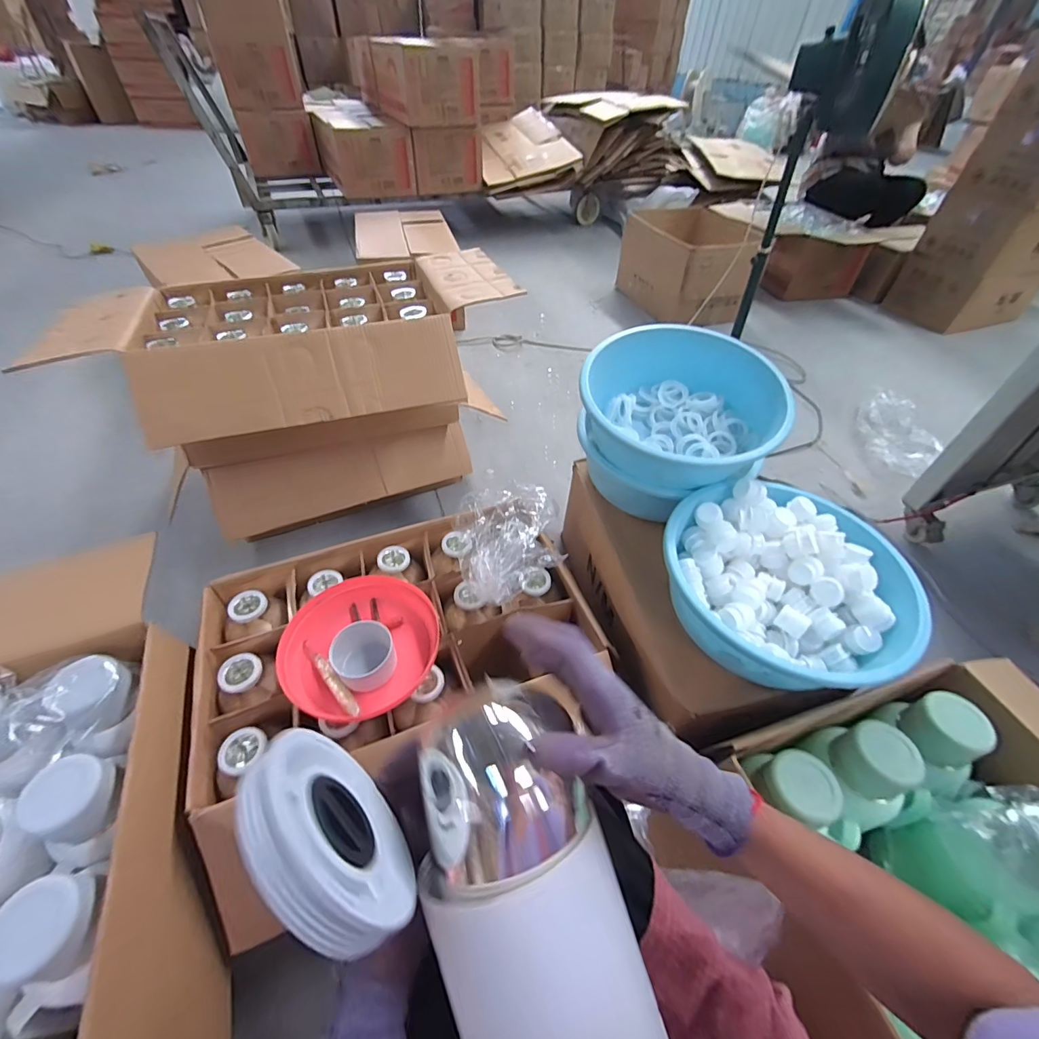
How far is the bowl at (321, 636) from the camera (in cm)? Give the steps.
Endpoints: (276, 647), (440, 647)
True size ≈ 25.2 cm
Apparent size = 440 − 276 = 164 px
Focal length ≈ 450 px
Distance = focal length × true size / apparent size = 450 × 25.2 / 164 = 69.1 cm
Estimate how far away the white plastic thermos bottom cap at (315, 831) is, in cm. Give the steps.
Endpoints: (268, 743), (400, 930)
True size ≈ 14.0 cm
Apparent size = √((400 − 268)² + (930 − 743)²) = 229 px
Distance = focal length × true size / apparent size = 450 × 14.0 / 229 = 27.5 cm
